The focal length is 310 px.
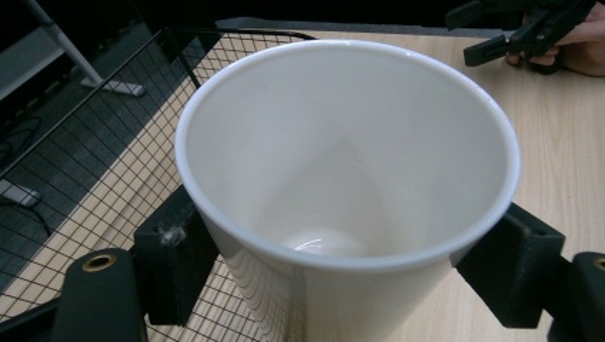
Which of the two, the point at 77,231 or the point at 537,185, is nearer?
the point at 537,185

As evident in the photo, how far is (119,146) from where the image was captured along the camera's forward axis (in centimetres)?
147.7

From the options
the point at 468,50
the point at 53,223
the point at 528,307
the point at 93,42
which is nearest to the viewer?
the point at 528,307

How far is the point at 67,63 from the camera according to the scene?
2037mm

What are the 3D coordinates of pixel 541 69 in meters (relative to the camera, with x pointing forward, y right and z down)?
(0.394, 0.307, -0.131)

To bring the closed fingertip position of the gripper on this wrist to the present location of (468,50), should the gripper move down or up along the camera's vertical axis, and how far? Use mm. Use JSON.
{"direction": "up", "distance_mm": 139}

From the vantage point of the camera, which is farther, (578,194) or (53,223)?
(53,223)

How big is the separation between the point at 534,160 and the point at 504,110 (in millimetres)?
78

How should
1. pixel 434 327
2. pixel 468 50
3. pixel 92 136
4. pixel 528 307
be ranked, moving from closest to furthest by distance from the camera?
pixel 528 307
pixel 434 327
pixel 468 50
pixel 92 136

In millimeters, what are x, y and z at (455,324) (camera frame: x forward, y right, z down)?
(250, 124, 124)

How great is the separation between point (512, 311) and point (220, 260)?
0.943 feet

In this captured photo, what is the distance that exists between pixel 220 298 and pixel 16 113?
2.27 meters

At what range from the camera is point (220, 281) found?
0.31 m

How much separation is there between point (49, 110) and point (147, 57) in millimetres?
656

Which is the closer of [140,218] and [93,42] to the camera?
[140,218]

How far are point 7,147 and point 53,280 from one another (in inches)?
75.98

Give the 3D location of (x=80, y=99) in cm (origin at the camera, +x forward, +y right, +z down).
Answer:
(186.7, -134.9, -44.0)

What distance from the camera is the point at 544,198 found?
0.985 ft

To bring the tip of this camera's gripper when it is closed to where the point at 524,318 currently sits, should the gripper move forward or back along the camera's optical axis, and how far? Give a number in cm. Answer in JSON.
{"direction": "back", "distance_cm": 4.2}

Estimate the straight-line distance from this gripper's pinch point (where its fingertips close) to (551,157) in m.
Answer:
0.33

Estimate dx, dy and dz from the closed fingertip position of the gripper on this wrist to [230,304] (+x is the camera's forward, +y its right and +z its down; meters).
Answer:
(0.177, -0.078, 0.118)

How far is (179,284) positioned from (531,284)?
7.8 centimetres

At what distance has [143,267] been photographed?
6.5 cm

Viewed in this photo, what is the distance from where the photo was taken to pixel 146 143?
455mm

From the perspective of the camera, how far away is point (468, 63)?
345 millimetres

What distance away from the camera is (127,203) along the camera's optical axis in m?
0.38

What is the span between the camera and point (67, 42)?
1.70 meters
